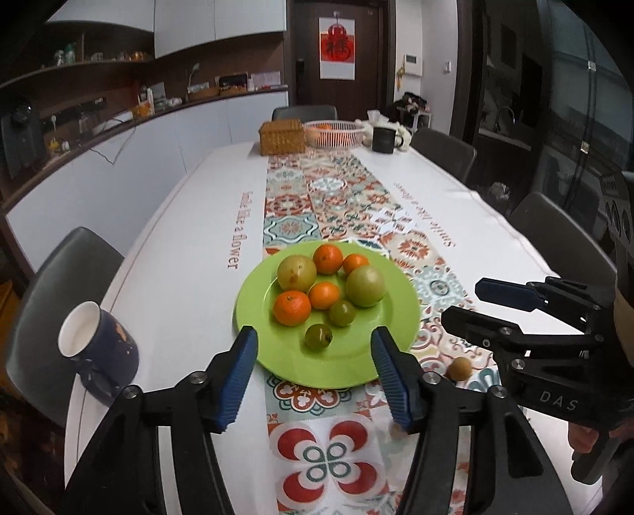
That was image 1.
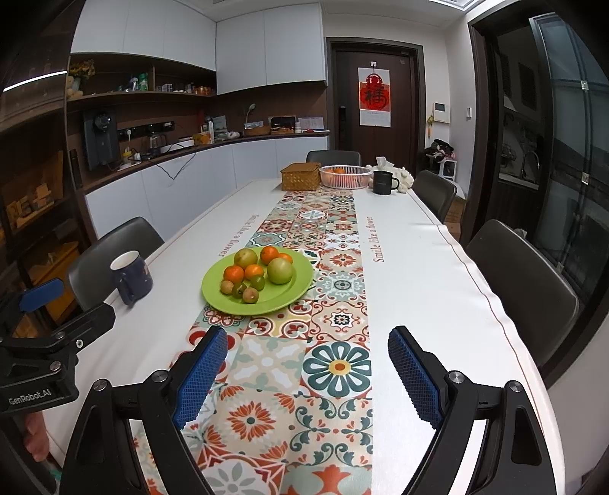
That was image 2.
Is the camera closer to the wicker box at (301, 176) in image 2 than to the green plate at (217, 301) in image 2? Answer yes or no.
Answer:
No
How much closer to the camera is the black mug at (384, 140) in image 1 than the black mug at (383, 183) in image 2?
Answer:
6.4 inches
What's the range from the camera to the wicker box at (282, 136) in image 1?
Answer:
About 29.3 inches
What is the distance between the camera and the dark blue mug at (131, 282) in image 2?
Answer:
About 15.3 inches
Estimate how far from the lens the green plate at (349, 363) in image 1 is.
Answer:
About 9.1 inches
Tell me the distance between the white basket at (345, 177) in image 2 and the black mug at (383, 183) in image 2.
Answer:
About 6.9 inches
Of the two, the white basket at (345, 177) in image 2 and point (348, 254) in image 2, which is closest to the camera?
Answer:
Point (348, 254) in image 2
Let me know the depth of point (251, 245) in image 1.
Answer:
About 15.8 inches
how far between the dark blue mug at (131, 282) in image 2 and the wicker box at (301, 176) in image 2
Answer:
About 32.0 inches
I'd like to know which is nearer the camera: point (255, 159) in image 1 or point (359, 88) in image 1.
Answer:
Point (255, 159) in image 1
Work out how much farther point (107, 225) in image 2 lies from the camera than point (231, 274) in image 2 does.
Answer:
About 14.2 inches
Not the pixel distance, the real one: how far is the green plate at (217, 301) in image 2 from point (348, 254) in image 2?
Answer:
About 12.1 inches
